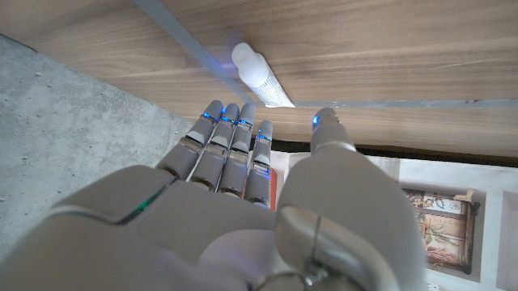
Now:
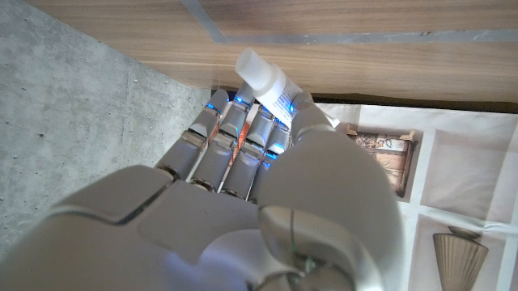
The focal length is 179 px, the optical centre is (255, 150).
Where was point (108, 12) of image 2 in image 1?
[161, 87]
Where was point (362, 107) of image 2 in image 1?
[401, 161]
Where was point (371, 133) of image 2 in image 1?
[415, 190]
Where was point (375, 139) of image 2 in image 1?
[421, 197]
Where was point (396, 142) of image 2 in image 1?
[449, 203]
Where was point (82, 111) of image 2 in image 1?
[129, 161]
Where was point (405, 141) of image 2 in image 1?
[462, 203]
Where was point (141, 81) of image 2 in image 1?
[180, 132]
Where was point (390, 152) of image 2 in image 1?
[443, 214]
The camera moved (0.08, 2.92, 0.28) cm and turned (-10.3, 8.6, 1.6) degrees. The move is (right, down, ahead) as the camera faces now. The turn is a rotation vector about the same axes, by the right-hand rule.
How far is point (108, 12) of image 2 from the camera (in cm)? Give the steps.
Match in image 1: (161, 87)
Lens distortion: small, but non-square pixels can throw off triangulation
Depth by eye ≈ 21.6 cm
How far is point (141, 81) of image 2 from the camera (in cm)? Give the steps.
Match in image 1: (180, 132)
Lens distortion: small, but non-square pixels can throw off triangulation
Depth by eye ≈ 39.5 cm
